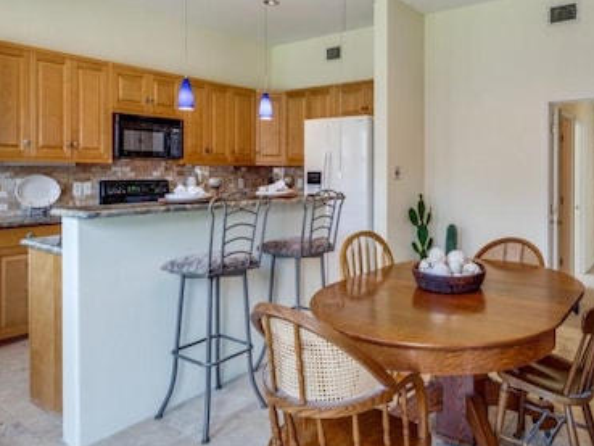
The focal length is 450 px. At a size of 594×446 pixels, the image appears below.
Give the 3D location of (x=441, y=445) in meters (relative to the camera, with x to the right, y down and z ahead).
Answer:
(0.72, 1.08, 2.25)

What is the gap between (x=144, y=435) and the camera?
2581 millimetres

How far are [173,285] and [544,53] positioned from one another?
11.7 feet

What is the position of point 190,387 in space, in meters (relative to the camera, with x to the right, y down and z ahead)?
(-0.59, 0.94, 2.92)

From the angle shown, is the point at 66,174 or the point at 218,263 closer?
the point at 218,263

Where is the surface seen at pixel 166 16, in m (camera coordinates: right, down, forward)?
(-1.36, -2.23, 4.97)

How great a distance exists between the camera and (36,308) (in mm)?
2863

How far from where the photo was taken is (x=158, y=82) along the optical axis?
4707mm

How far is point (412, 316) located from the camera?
1.70m

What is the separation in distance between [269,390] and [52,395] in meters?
1.88

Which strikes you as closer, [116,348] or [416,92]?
[116,348]

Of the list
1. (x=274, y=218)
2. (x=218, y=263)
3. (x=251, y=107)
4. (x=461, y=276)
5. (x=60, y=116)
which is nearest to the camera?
(x=461, y=276)

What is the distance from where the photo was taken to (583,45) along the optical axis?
345 centimetres

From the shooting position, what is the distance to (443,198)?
4.47m

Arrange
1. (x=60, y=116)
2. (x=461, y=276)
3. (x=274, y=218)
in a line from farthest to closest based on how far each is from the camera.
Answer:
1. (x=60, y=116)
2. (x=274, y=218)
3. (x=461, y=276)

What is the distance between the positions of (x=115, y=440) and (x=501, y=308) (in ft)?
6.56

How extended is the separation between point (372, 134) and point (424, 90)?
0.83 meters

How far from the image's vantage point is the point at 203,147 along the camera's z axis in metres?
5.10

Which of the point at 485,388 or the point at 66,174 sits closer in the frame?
the point at 485,388

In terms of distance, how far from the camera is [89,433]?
2.52 metres

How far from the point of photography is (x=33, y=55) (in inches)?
156

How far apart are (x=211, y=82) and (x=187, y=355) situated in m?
3.21

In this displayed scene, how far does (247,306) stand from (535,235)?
2661 mm
